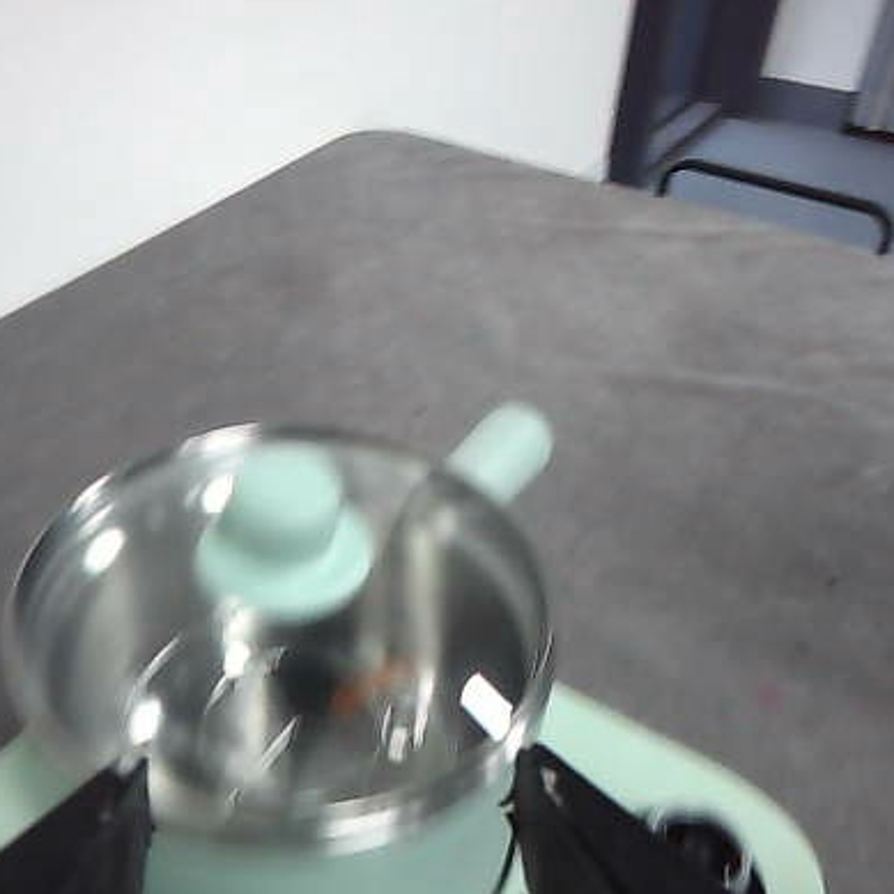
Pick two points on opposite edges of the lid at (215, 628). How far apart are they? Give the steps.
Physical span: about 15.5 cm
Edge pixels: (7, 610), (547, 659)
Span in the image = sqrt((547 - 7)^2 + (659 - 610)^2) = 542 px
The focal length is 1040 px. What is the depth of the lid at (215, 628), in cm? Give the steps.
Depth = focal length * physical span / span in the image = 1040 * 15.5 / 542 = 29.7 cm
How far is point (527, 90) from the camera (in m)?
1.251
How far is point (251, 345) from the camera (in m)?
0.691
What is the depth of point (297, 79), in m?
0.890
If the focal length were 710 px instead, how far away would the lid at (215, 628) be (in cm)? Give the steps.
Depth = focal length * physical span / span in the image = 710 * 15.5 / 542 = 20.3 cm
